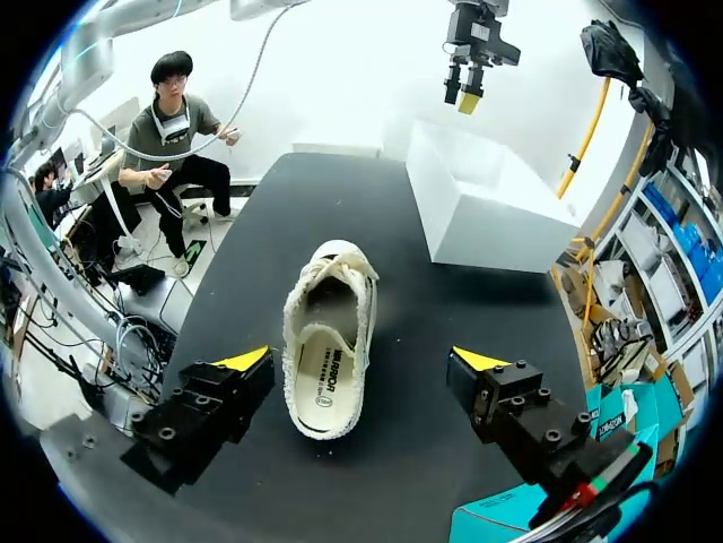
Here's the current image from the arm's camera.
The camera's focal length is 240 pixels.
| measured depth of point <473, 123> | 121.4 cm |
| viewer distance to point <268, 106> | 118.8 cm |
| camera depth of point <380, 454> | 20.6 cm |
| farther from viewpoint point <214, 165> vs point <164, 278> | point <214, 165> |
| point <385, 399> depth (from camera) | 25.0 cm |
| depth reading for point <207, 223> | 145.0 cm |
